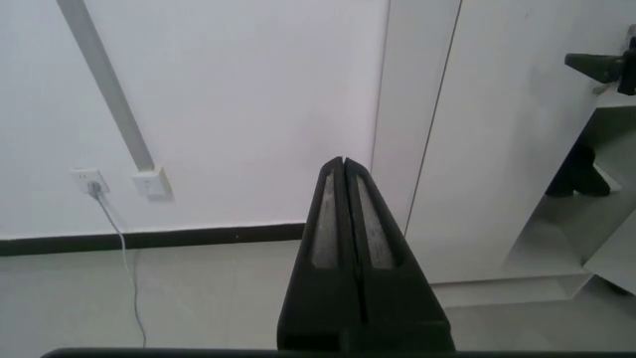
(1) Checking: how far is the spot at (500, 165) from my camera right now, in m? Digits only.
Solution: 0.476
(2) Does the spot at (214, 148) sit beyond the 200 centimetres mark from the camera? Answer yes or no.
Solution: no
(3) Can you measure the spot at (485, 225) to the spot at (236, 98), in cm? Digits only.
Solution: 52.4
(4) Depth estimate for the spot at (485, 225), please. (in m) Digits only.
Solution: 0.569
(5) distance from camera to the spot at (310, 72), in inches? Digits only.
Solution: 24.3
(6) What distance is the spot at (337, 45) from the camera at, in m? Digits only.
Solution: 0.592
